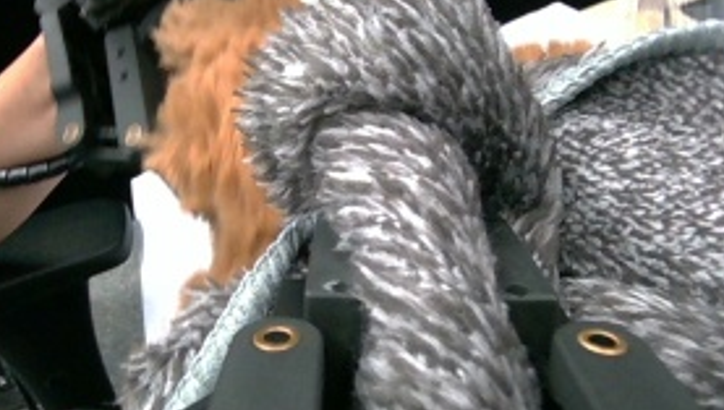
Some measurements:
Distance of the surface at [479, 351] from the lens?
About 7.0 cm.

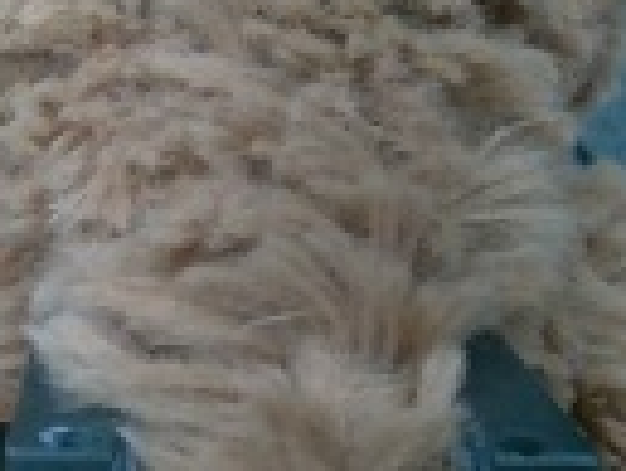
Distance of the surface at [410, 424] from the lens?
About 8.2 cm.

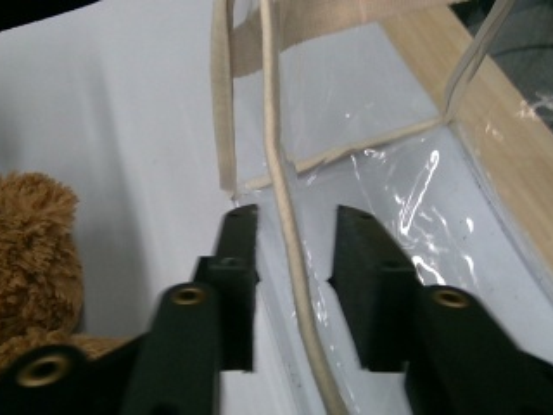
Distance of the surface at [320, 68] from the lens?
About 36.4 cm.

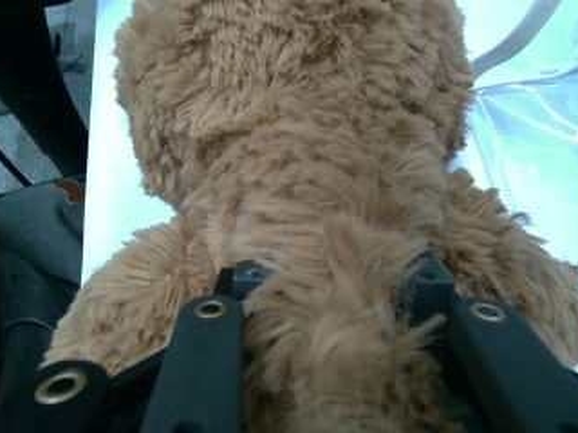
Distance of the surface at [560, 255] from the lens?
About 20.8 cm.

